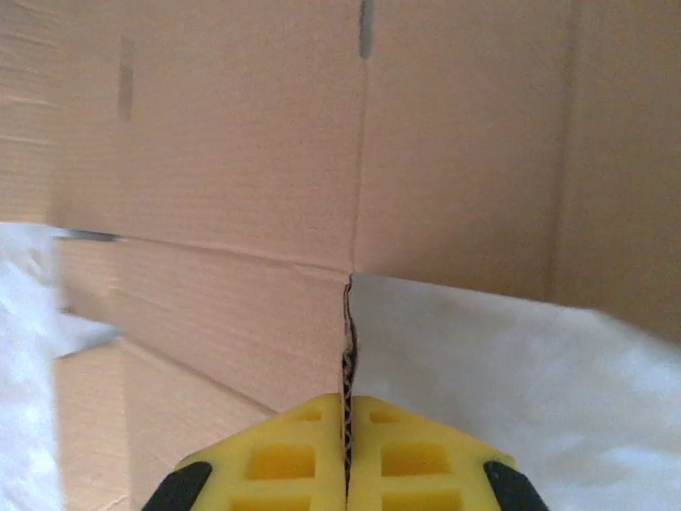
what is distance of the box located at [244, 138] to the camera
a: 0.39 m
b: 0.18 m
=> b
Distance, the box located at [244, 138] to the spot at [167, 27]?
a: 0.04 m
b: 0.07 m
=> b
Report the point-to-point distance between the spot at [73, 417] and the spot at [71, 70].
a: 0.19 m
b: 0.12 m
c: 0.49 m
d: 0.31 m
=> a
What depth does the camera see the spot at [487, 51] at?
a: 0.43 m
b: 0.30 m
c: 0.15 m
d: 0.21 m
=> c
